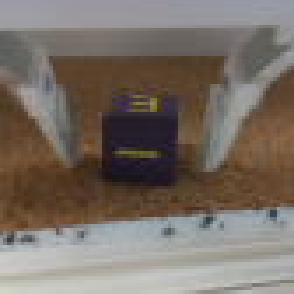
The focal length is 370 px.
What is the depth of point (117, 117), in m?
0.163
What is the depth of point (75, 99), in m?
0.289
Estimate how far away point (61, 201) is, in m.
0.162
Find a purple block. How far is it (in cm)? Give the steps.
Pixel: (141, 131)
Edge pixels: (103, 140), (176, 140)
Apparent span = 176 - 103 = 73 px
Real span ≈ 3.3 cm
Distance from the camera = focal length * real span / apparent span = 370 * 3.3 / 73 = 16.7 cm
